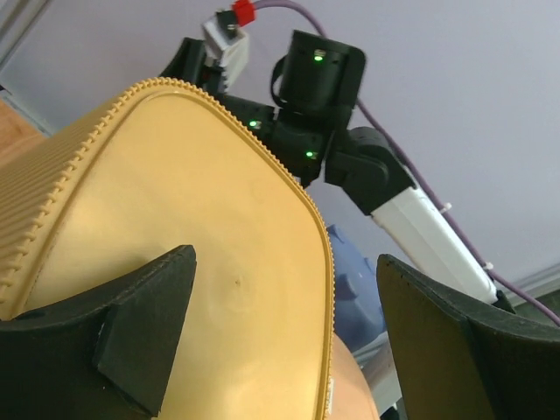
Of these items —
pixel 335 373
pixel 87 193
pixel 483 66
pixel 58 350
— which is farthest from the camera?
pixel 483 66

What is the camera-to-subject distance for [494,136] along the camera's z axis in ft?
1.963

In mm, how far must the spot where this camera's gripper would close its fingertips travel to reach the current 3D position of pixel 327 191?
517

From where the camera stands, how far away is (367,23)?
0.510m

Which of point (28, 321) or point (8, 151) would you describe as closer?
point (28, 321)

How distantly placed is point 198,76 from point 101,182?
0.193m

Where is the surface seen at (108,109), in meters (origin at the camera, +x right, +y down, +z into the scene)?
(-0.077, -0.045, 0.148)

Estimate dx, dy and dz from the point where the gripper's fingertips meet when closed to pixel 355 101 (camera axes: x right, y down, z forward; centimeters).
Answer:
(6.3, -11.7, 15.1)

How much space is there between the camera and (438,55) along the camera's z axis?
1.739 ft

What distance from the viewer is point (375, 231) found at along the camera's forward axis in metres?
0.704

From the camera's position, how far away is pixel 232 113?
0.309 meters

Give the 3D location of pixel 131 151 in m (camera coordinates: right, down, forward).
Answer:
(-0.068, -0.027, 0.150)

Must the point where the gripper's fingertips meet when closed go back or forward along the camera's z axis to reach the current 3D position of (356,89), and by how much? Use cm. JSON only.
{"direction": "forward", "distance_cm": 14.6}

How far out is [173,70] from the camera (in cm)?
28.9

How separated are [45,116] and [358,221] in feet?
1.992

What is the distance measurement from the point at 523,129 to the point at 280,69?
508mm

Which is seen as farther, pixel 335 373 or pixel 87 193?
pixel 335 373

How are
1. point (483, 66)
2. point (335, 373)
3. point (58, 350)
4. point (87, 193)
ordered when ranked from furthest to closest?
1. point (483, 66)
2. point (335, 373)
3. point (87, 193)
4. point (58, 350)

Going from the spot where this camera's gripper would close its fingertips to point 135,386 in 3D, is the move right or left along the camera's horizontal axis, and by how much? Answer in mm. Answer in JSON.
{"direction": "left", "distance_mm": 40}

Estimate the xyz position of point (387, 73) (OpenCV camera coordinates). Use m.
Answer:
(0.164, -0.225, 0.547)

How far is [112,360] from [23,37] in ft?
2.158

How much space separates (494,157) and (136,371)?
2.268ft

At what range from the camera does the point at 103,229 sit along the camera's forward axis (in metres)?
0.127

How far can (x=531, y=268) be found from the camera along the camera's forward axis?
76.3 cm

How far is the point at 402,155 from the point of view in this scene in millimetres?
357

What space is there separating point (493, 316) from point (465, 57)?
57.5 cm

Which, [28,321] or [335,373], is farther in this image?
[335,373]
